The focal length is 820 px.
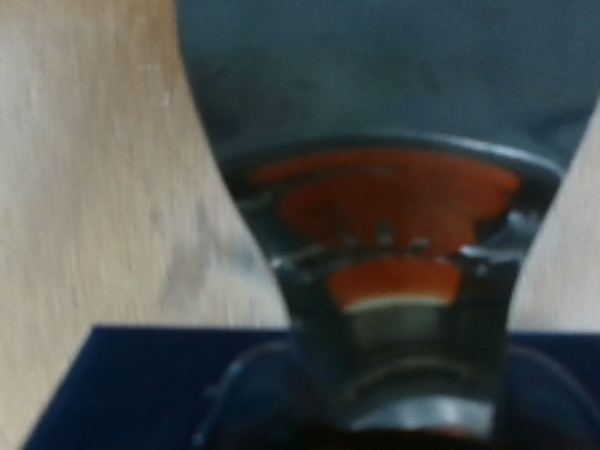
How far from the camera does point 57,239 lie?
0.238 metres

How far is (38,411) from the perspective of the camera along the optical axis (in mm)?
250

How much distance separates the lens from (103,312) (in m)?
0.244

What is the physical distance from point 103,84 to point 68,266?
0.054 meters

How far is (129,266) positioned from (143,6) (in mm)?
74

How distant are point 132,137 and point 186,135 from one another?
0.049 ft

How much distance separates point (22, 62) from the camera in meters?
0.226

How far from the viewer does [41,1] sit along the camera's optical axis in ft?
0.731

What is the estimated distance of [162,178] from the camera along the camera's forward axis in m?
0.237

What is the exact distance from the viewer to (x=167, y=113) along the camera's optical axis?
23.3cm

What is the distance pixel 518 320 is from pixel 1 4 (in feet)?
0.581

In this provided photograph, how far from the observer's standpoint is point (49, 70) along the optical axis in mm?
227

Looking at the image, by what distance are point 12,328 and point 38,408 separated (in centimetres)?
2.7

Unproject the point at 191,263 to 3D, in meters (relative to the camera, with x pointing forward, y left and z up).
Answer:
(0.244, 0.032, -0.012)

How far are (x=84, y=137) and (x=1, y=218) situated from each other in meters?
0.033

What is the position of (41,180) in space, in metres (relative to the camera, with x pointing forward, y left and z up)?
(0.233, 0.073, 0.012)

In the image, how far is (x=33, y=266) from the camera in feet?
0.784

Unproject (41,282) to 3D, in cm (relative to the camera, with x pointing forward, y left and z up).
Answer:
(24.0, 7.6, -1.7)
